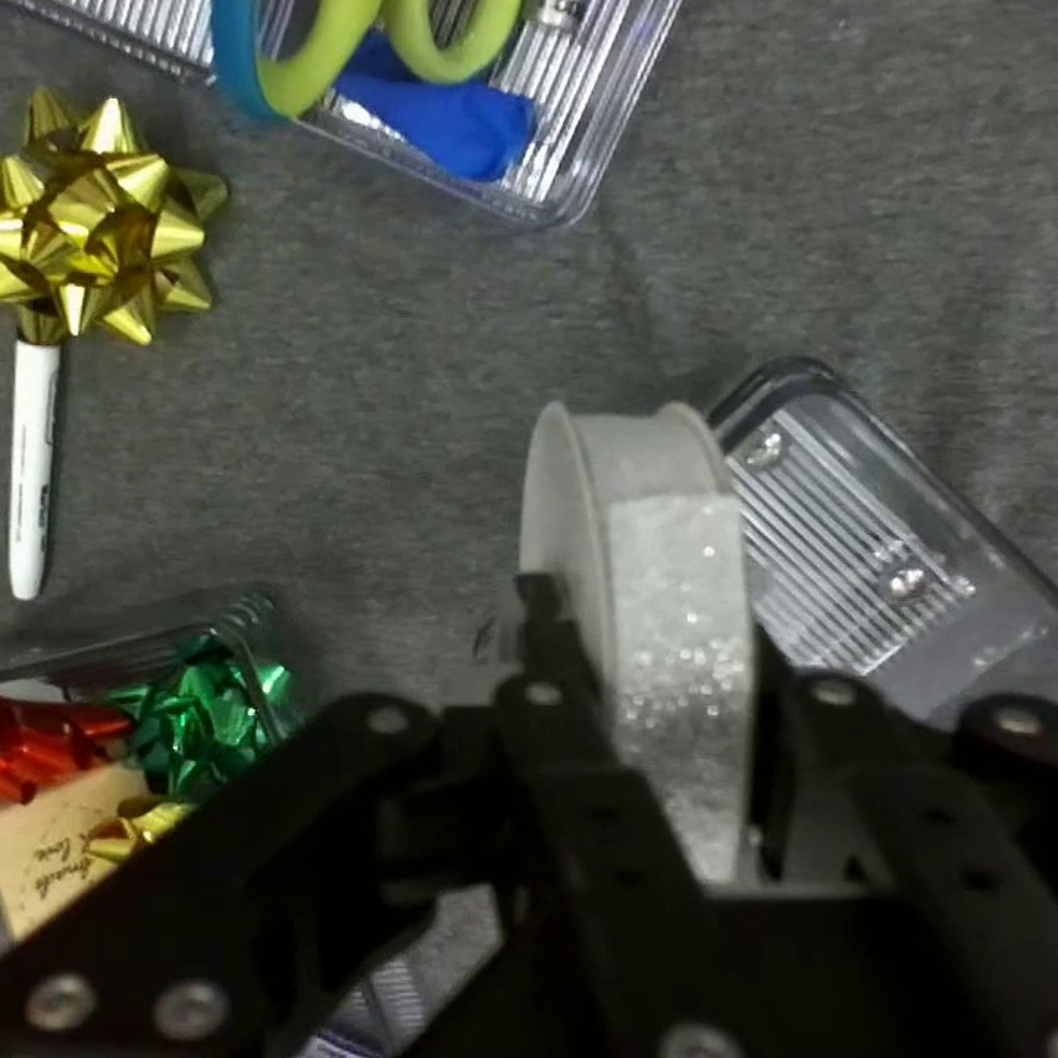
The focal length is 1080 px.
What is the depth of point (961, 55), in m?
0.264
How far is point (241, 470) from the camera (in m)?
0.333
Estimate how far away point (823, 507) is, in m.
0.293
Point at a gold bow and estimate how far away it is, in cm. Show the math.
Pixel: (91, 232)
Edge pixels: (88, 113), (88, 329)
Apparent size = 329 - 113 = 216 px
True size ~ 5.6 cm
Distance from the camera = focal length * true size / apparent size = 1080 * 5.6 / 216 = 28.0 cm
